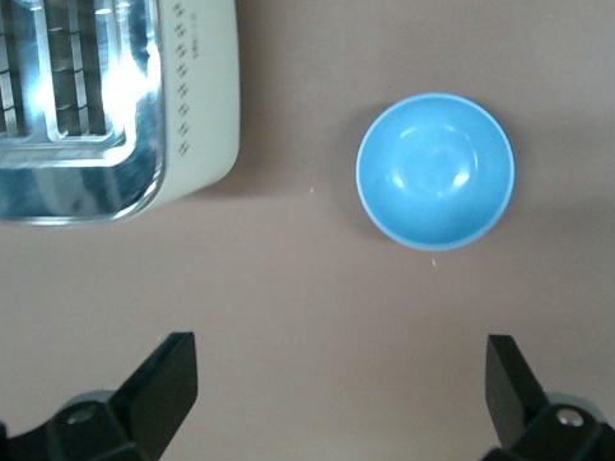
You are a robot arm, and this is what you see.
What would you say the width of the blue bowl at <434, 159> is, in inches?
5.4 inches.
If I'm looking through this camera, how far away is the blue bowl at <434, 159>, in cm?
45.9 centimeters.
